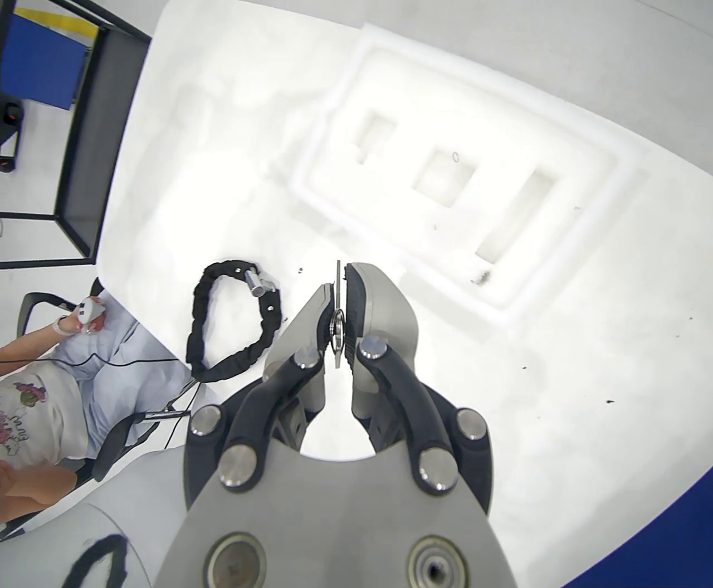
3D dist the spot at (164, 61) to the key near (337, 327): 62.3 centimeters
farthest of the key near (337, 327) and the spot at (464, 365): the spot at (464, 365)
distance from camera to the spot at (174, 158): 45.7 centimeters
